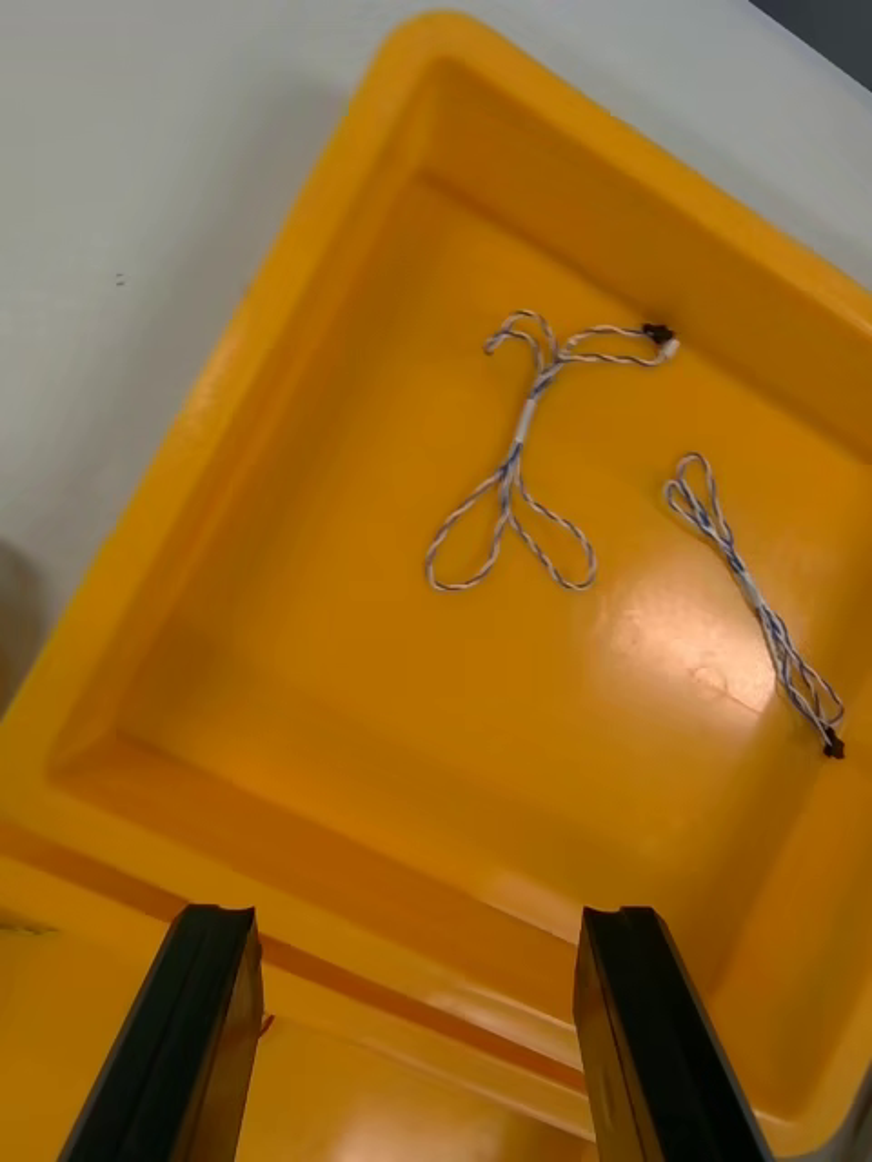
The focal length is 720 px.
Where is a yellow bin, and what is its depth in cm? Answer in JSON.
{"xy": [267, 663], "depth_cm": 30.0}
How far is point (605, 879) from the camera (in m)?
0.327
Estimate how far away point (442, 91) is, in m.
0.260
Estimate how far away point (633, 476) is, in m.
0.323
